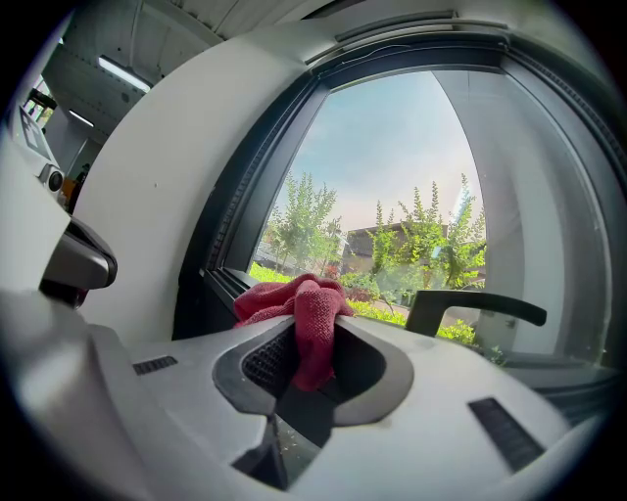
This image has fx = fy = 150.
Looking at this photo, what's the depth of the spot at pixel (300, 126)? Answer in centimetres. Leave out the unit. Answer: 36.6
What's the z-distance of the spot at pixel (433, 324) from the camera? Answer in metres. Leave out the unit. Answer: 0.092
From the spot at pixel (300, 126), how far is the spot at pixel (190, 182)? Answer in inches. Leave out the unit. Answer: 13.2
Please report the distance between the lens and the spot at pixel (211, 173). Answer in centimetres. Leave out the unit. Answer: 25.3
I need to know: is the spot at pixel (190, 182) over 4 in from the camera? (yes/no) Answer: Yes.
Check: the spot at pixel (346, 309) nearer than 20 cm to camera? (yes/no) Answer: Yes.
